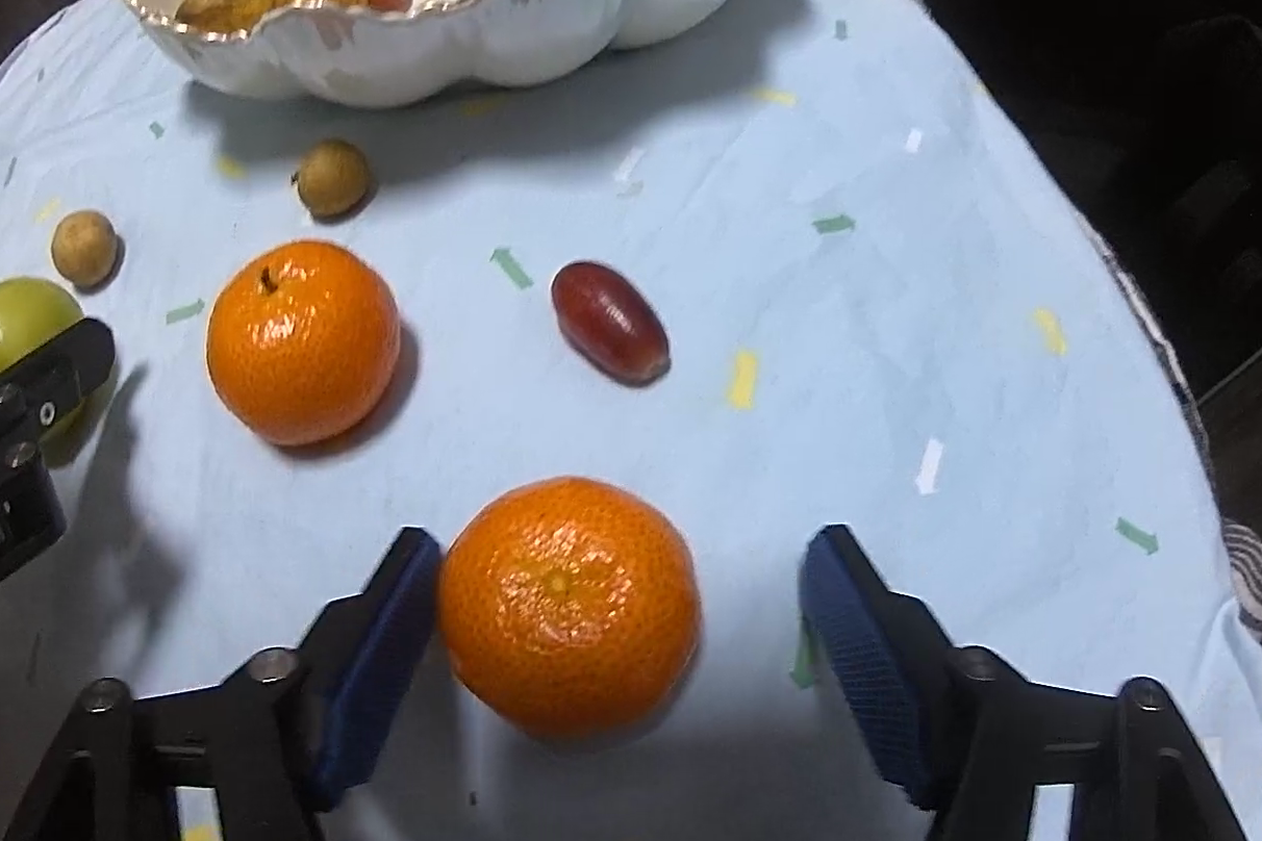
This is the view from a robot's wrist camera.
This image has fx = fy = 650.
**Question:** How far back from the lens is the white scalloped bowl? Give it in inches. A rough figure will do. Just the number.
**Answer:** 6

**Question:** How far back from the lens is the red grape? Give it in inches. A rough figure will do. Just the number.
**Answer:** 6

